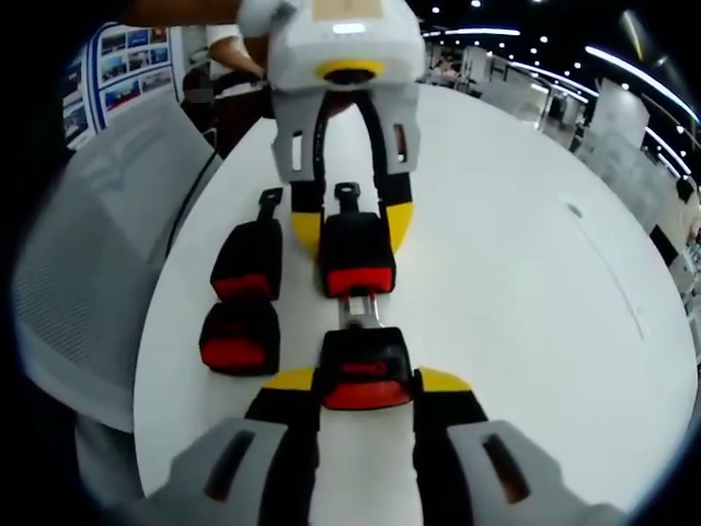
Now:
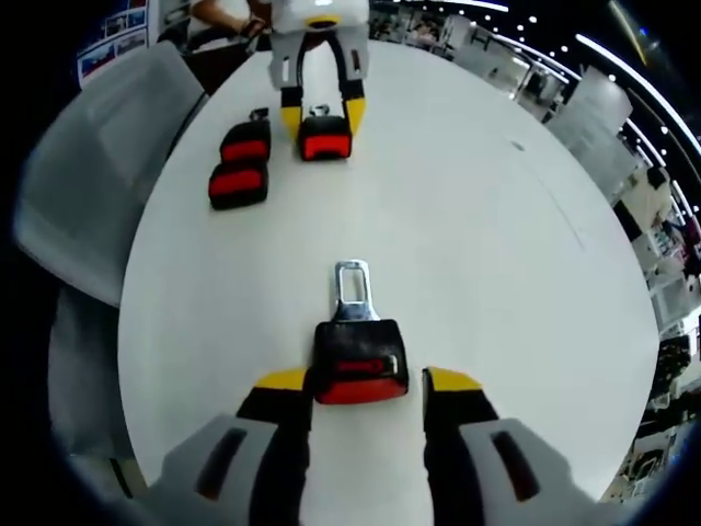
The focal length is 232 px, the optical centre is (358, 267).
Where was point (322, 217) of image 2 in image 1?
hidden
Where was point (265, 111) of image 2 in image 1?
[279, 194]
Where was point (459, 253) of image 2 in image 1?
[516, 421]
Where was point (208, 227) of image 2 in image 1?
[210, 386]
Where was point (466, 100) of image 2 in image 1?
[510, 150]
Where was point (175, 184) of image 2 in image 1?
[173, 302]
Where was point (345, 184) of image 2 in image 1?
hidden
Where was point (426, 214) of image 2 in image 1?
[485, 373]
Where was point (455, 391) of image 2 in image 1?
on the gripper
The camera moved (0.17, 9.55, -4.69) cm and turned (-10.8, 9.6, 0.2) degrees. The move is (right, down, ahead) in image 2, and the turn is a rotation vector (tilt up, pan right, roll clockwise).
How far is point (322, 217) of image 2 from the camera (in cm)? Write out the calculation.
Match in image 1: hidden, so can't triangulate
Depth by eye ≈ 18.3 cm
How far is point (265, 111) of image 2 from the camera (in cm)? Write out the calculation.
Match in image 1: (279, 194)
Lens distortion: too large to triangulate
Depth by eye ≈ 25.7 cm
